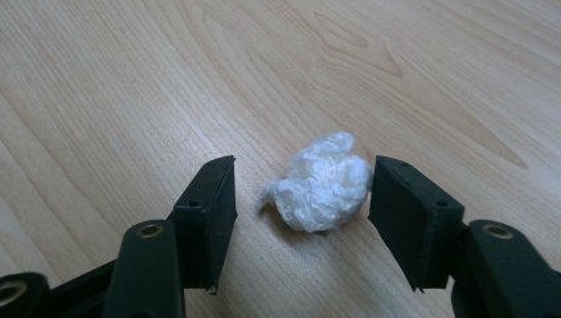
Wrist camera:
Q1. What's the 3D distance the spot at pixel 74,72 to the spot at pixel 94,43 in inches? Number only.
A1. 0.8

Q2. What's the 3D distance the spot at pixel 248,268 to the spot at pixel 364,221 in inches? Number only.
A2. 2.0

Q3. What's the 3D distance the spot at pixel 193,305 to the spot at pixel 466,159 in inches? Number only.
A3. 5.2

Q4. Tell me the distance from the viewpoint to the spot at pixel 364,221. Report lengths in inches. Number only.
A4. 4.6

Q5. Tell me the distance from the viewpoint to the spot at pixel 248,268. Report lengths in inches. Number only.
A5. 4.3

